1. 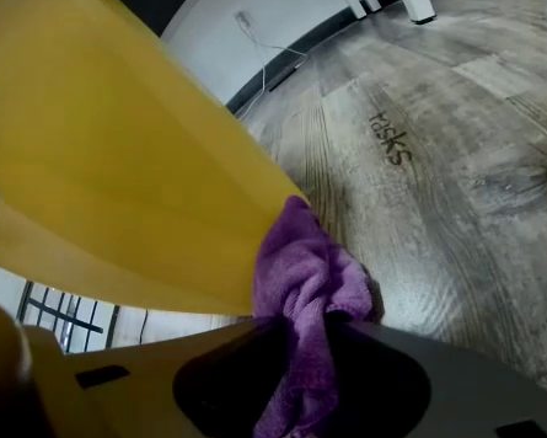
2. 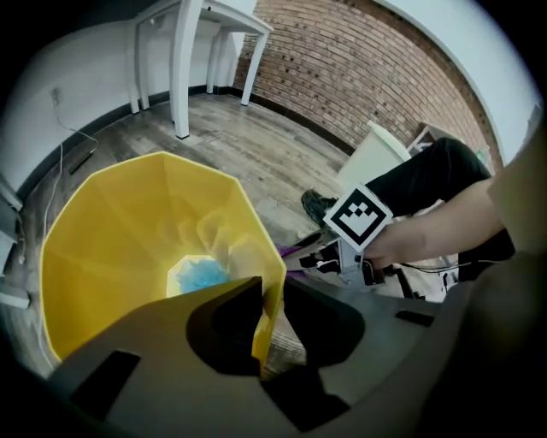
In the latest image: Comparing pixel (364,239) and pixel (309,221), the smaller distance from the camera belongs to pixel (364,239).
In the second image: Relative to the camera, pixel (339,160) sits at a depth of 100.1 cm.
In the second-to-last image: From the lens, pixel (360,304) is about 9.7 cm away.
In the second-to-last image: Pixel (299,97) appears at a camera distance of 44.2 cm.
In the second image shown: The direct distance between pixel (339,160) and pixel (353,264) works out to 111.8 cm.
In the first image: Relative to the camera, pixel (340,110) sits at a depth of 26.1 cm.
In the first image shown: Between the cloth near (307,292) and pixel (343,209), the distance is 9.4 cm.
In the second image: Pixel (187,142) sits 52.6 cm from the camera.
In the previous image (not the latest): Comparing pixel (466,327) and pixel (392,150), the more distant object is pixel (392,150).
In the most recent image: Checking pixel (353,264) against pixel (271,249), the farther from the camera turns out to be pixel (353,264).
